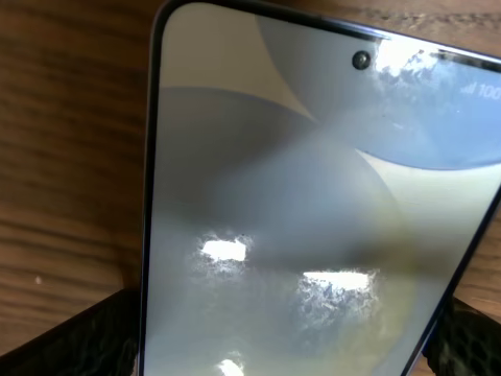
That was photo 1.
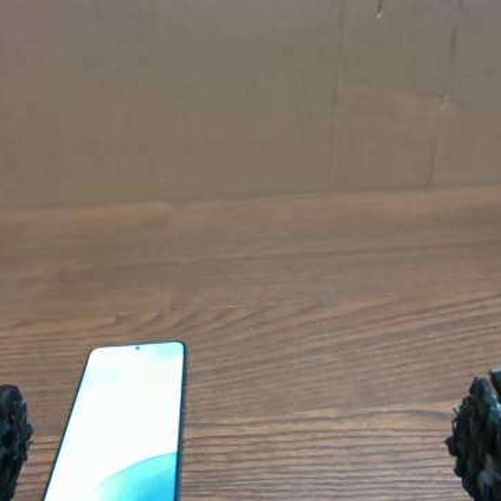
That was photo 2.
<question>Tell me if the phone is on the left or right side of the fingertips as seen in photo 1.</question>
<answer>Right.</answer>
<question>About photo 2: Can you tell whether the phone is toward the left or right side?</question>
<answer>Left.</answer>
